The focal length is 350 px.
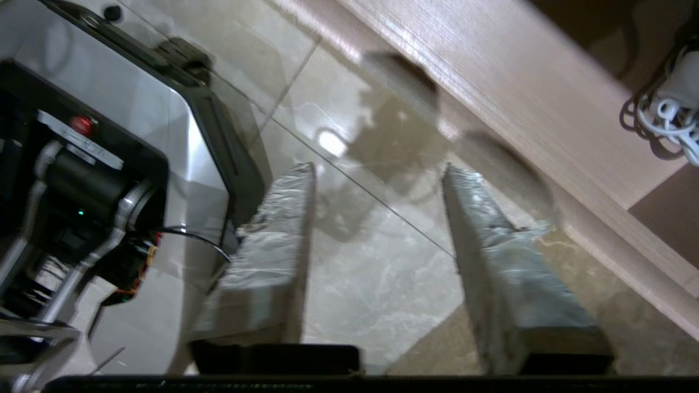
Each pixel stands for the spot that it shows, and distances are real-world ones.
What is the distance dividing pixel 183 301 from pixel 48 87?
0.361 meters

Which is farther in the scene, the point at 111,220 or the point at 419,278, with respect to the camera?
the point at 419,278

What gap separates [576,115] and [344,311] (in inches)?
24.40

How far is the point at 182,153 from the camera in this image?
480 millimetres

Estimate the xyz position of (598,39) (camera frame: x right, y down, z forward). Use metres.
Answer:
(0.239, -0.153, 0.334)

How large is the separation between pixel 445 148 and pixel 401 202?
0.445 ft

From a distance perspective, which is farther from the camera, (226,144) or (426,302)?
(426,302)

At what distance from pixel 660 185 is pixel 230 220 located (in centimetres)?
54.2

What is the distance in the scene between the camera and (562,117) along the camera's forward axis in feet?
1.184

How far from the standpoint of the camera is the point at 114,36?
46.2 cm

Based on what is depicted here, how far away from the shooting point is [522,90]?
0.354 metres

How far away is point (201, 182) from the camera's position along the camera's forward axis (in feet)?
1.634

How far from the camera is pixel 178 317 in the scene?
585mm

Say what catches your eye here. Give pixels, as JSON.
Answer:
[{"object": "hair dryer", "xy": [686, 81]}]

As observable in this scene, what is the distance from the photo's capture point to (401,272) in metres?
0.761

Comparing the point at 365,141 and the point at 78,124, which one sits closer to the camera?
the point at 78,124

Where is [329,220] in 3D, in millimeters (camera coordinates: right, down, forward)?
(-44, 48, 747)

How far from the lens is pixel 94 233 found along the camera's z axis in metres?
0.597
